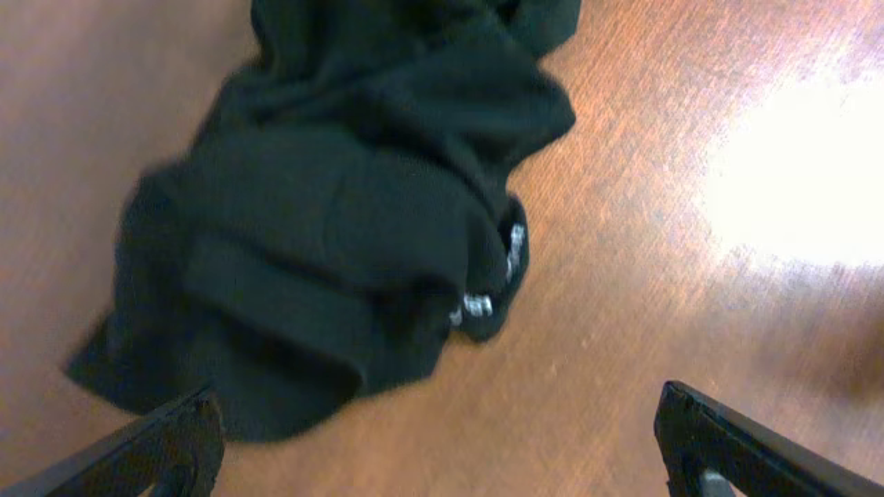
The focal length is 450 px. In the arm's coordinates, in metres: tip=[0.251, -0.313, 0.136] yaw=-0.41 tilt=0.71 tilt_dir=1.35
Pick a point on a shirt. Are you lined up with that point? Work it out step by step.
Shirt: pixel (332, 207)
Spot straight below the gripper: (485, 378)
Gap right in the image ≈ -0.077 m
Gap up in the image ≈ 0.087 m
Image right, in the arm's axes = (cos(yaw), sin(yaw)) = (cos(-0.41), sin(-0.41)) = (0.917, -0.399)
Image up, in the arm's axes = (-sin(yaw), cos(yaw)) = (0.399, 0.917)
Move = gap right · image right + gap up · image up = -0.077 · (0.917, -0.399) + 0.087 · (0.399, 0.917) = (-0.036, 0.111) m
New position = tip + move = (0.251, -0.313) + (-0.036, 0.111) = (0.215, -0.202) m
Distance to move = √((-0.036)² + 0.111²) = 0.117 m
Lined up (within 0.02 m)? 0.117 ≥ 0.02, so no
